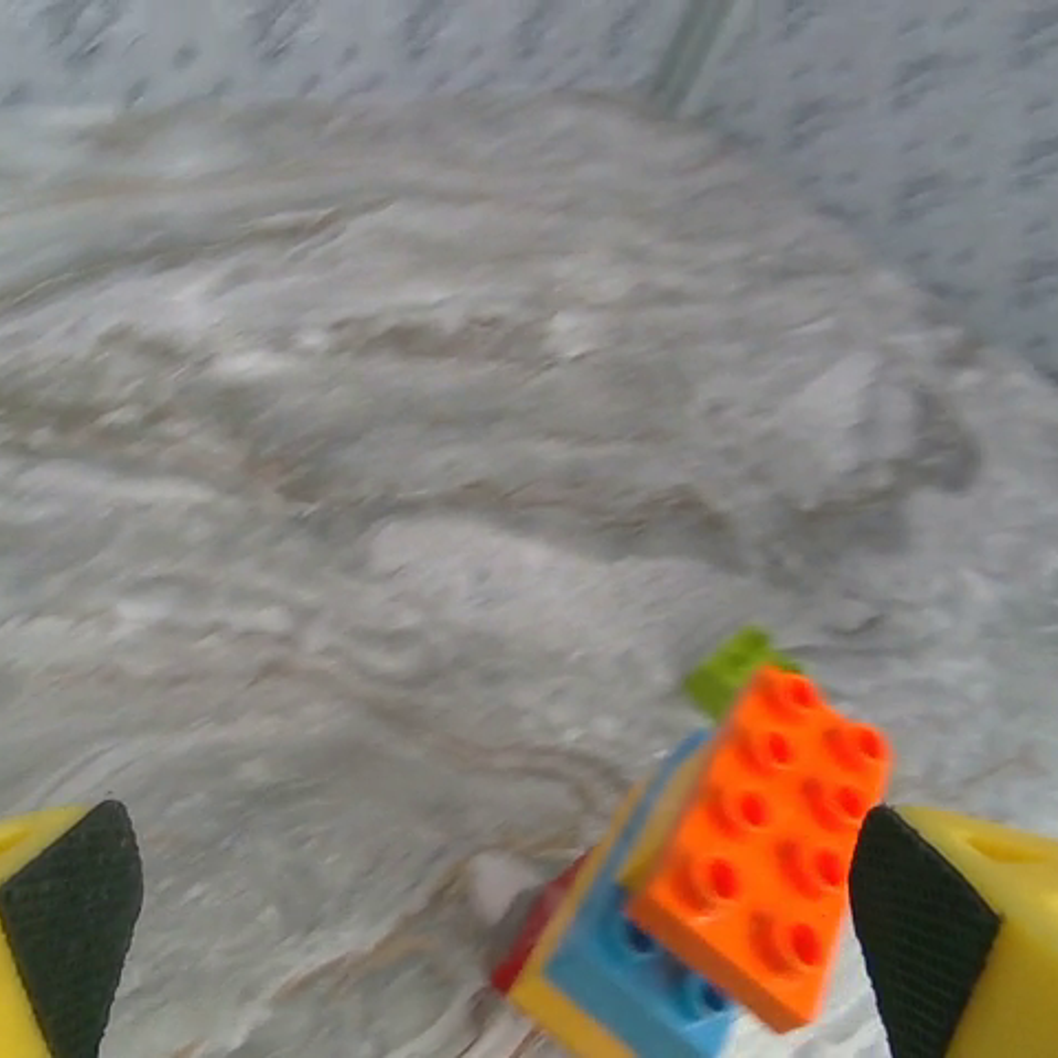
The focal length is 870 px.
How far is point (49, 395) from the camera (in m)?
0.304
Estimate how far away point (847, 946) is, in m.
0.266
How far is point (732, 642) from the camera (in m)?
0.307
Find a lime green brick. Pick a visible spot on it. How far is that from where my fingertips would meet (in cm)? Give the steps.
Where the fingertips would meet: at (492, 855), depth ≈ 9.3 cm
Lime green brick: at (721, 677), depth ≈ 29.7 cm
Ahead = object depth - fingertip depth = 29.7 - 9.3 = 20.4 cm
Right of the fingertips ≈ 8.2 cm
Down from the fingertips ≈ 1.6 cm
Distance = √(ahead² + right² + down²) = √(20.4² + 8.2² + 1.6²) = 22.0 cm
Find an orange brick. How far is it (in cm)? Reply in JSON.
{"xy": [741, 893], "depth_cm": 14.1}
